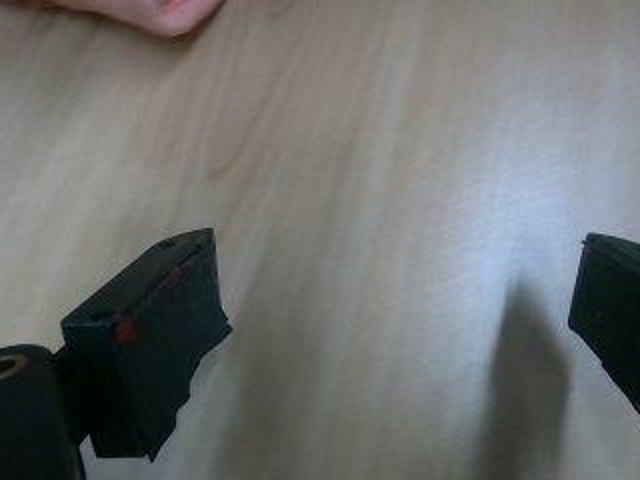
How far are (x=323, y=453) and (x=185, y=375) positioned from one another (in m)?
0.039

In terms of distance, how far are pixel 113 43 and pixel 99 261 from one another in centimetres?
7.3

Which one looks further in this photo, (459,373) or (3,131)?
(3,131)

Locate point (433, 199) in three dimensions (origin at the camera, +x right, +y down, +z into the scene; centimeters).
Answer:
(3.1, -1.1, 11.7)

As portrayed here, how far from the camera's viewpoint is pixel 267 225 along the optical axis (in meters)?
0.118

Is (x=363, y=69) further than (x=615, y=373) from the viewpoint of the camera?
Yes

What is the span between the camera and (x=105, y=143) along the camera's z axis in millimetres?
130

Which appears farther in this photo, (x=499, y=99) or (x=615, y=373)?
(x=499, y=99)

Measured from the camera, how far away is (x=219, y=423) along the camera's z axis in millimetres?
103

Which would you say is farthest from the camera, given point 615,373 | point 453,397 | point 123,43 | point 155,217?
point 123,43

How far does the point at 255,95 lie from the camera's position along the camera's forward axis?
0.132 m

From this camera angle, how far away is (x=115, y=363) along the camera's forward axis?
64 millimetres

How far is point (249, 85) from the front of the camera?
133 mm

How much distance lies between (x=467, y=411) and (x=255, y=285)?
0.060 metres

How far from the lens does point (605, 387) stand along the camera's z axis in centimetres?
9.8

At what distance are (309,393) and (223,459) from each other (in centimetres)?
2.4

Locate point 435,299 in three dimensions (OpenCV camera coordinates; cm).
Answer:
(2.9, 1.5, 10.8)

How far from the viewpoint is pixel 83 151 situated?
0.130 meters

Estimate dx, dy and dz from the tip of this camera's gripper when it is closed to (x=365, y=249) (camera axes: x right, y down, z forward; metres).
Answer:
(-0.007, -0.005, 0.002)

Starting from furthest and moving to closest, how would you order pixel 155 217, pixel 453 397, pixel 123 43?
1. pixel 123 43
2. pixel 155 217
3. pixel 453 397

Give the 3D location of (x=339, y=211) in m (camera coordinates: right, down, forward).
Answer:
(0.005, -0.008, 0.118)

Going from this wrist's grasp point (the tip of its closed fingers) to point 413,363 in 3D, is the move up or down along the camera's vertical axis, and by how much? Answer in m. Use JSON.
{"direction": "down", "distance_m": 0.022}

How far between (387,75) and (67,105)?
0.096 metres

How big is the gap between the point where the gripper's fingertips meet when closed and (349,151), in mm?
36

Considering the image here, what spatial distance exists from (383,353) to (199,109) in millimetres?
88

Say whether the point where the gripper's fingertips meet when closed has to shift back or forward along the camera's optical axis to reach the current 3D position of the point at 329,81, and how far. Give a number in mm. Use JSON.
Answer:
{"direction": "forward", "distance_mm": 20}

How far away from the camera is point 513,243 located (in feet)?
0.365
